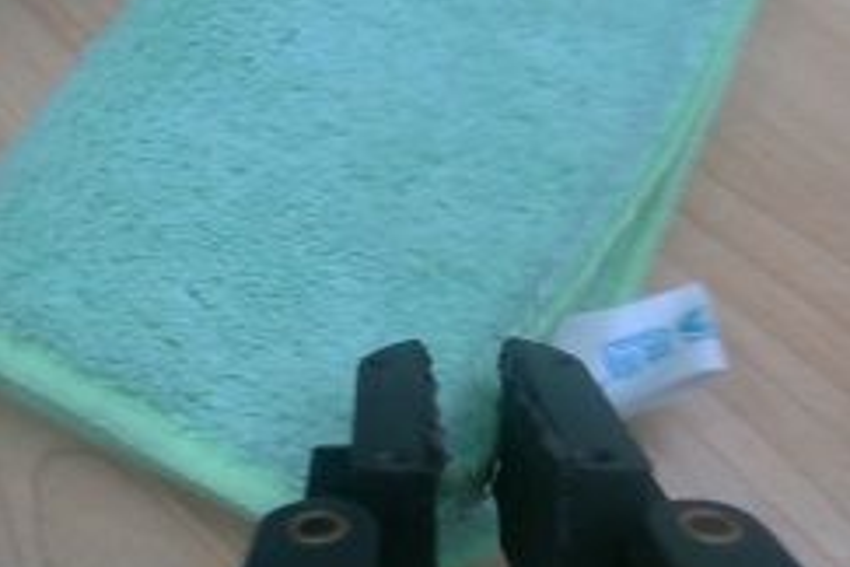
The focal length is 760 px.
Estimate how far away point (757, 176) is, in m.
0.154
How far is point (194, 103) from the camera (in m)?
0.152
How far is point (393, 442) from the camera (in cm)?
7.8
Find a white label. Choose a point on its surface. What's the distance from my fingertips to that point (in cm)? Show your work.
Where the fingertips would meet: at (457, 404), depth ≈ 11.2 cm
White label: at (648, 348), depth ≈ 10.2 cm
Forward = object depth - fingertip depth = 10.2 - 11.2 = -1.0 cm
Right of the fingertips ≈ 2.5 cm
Down from the fingertips ≈ -0.8 cm
Straight-line distance = √(forward² + right² + down²) = √((-1.0)² + 2.5² + (-0.8)²) = 2.8 cm
